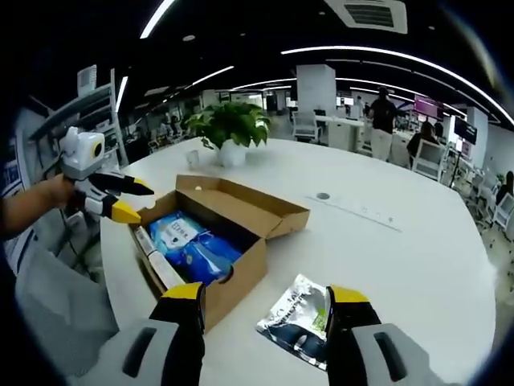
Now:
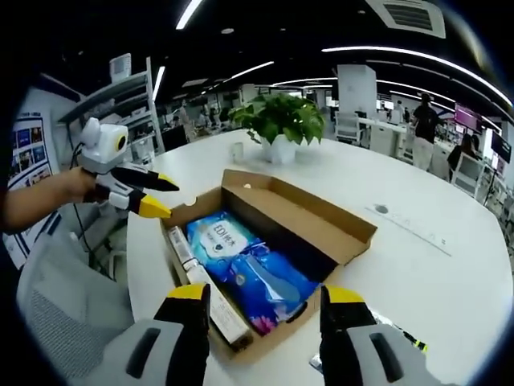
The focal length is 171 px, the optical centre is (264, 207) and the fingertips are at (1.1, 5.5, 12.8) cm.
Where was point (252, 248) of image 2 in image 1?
[199, 236]
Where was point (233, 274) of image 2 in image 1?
[184, 256]
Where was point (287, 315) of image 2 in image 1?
[220, 279]
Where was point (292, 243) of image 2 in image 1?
[232, 229]
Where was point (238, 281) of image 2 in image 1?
[187, 261]
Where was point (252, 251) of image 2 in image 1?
[199, 238]
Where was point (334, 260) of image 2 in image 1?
[258, 235]
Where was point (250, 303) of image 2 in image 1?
[196, 276]
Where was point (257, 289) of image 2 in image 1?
[201, 265]
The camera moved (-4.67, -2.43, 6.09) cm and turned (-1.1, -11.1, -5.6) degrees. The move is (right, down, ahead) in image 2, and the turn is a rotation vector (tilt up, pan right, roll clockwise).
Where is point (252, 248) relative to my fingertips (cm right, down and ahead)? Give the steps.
Same point in image 1: (199, 236)
Lens distortion: small
Without the rotation = (199, 236) rotated by (1.1, 11.1, 5.6) degrees = (233, 227)
Shift in y = 227 - 248 = -21 px
Pixels from centre = 227 - 207 = 20 px
Depth = (focal length * move down - pixels from centre * move ahead) / shift = (171 * (-2.43) - 20 * 6.09) / (-21) = (-415.53 - 121.8) / (-21) = -537.33 / (-21) = 25.6 cm
Right of the camera: about -1.9 cm
Down from the camera: about 6.3 cm
From the fingertips = (right, down, depth) - fingertips = (-1.9, 6.3, 25.6) - (1.1, 5.5, 12.8) = (-3.0, 0.8, 12.8) cm
Would closing now pinch that exact spot? no
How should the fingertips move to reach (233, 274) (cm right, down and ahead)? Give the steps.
Same point in image 1: (184, 256)
Lens distortion: large, but it has little effect on this depth
Without the rotation = (184, 256) rotated by (1.1, 11.1, 5.6) degrees = (218, 243)
Shift in y = 243 - 274 = -31 px
Pixels from centre = 243 - 207 = 36 px
Depth = (focal length * move down - pixels from centre * move ahead) / shift = (171 * (-2.43) - 36 * 6.09) / (-31) = (-415.53 - 219.24) / (-31) = -634.77 / (-31) = 20.5 cm
Right of the camera: about -4.1 cm
Down from the camera: about 8.7 cm
From the fingertips = (right, down, depth) - fingertips = (-4.1, 8.7, 20.5) - (1.1, 5.5, 12.8) = (-5.2, 3.2, 7.7) cm
Would closing now pinch that exact spot? no
